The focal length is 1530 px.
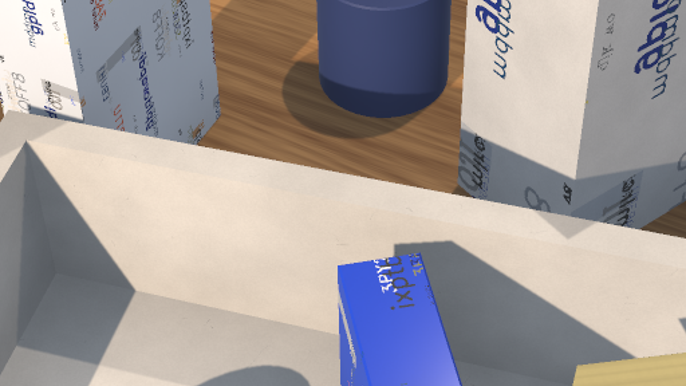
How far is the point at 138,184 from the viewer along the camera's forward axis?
0.542m

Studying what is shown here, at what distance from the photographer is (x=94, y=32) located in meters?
0.540

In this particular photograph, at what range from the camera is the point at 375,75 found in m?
0.640

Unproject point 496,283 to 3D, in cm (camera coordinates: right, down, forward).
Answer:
(5.2, 3.1, 52.6)

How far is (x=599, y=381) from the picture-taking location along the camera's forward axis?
0.451 metres

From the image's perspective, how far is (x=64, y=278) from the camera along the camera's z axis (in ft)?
1.943

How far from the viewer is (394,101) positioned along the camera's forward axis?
650mm

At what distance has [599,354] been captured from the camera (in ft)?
1.762

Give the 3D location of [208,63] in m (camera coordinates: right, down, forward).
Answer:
(-0.056, -0.054, 0.632)

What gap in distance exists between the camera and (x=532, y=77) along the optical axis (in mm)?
548

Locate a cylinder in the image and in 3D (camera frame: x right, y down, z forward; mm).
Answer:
[383, 20], at (16, -69, 618)
